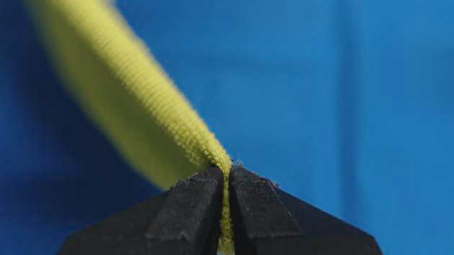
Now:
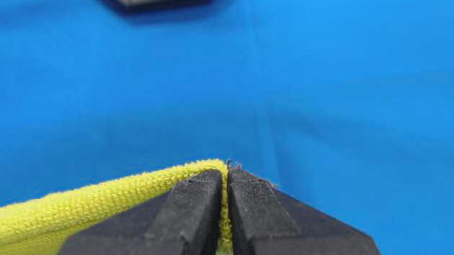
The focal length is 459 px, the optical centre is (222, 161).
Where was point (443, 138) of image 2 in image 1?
out of view
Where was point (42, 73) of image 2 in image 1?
out of view
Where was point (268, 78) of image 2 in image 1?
out of view
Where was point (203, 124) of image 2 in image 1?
out of view
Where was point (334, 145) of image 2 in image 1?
out of view
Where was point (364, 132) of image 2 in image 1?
out of view
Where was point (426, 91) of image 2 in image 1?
out of view
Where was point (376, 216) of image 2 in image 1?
[413, 8]
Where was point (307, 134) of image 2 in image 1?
out of view
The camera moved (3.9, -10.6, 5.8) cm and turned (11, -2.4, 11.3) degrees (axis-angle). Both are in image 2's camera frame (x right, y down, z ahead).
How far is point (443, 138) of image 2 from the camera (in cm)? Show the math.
Same point in image 1: out of view, so can't triangulate
Depth ≈ 30.3 cm
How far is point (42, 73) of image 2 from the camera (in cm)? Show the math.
Same point in image 1: out of view, so can't triangulate
Depth ≈ 32.6 cm
